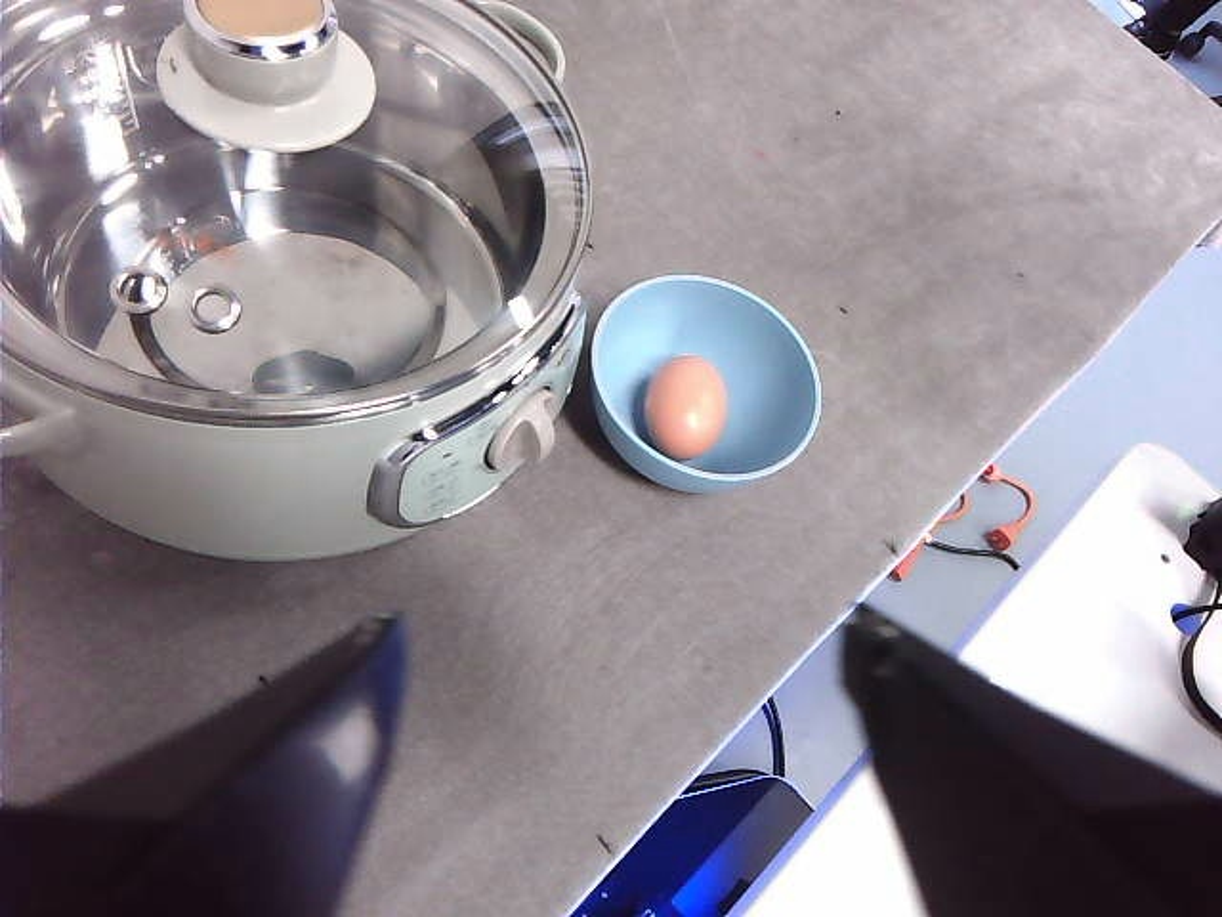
Which way should the lid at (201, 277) slide to get closer to the centre of the photo, left or right? -> right
If someone looked at this image through the back of the sheet, on which side of the knob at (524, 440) would they see the lid, right or left? -> right
